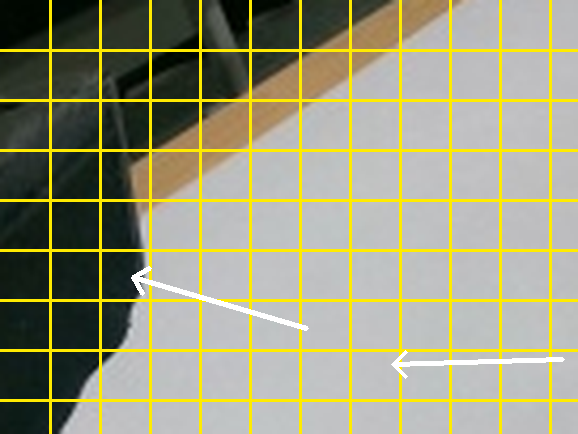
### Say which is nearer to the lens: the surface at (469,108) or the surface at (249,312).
the surface at (249,312)

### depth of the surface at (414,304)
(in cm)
About 37.7 centimeters.

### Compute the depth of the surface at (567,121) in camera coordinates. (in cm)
I'd say 45.2 centimeters.

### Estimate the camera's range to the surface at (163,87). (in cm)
Roughly 241.4 centimeters.

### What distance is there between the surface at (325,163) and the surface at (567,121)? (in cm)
It comes to 13.0 centimeters.

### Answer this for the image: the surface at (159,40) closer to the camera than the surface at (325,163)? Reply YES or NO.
NO

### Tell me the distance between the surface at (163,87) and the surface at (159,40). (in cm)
roughly 43.9 centimeters

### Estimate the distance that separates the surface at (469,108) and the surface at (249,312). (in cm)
Just about 17.2 centimeters.

